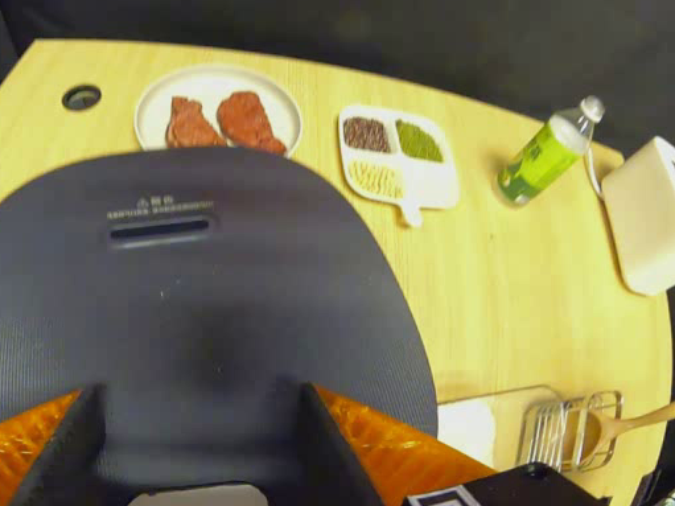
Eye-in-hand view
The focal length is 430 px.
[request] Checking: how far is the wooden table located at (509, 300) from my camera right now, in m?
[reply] Depth: 0.521 metres.
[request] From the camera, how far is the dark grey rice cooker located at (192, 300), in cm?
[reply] The dark grey rice cooker located at (192, 300) sits about 19.8 centimetres away.
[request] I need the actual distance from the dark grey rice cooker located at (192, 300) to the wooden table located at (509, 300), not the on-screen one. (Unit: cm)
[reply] My estimate is 44.3 centimetres.
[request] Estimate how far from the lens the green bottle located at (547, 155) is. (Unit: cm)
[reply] The depth is 48.7 centimetres.
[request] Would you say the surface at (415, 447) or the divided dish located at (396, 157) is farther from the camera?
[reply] Looks like the divided dish located at (396, 157).
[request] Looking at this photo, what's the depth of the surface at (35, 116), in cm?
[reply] That's 44.7 centimetres.
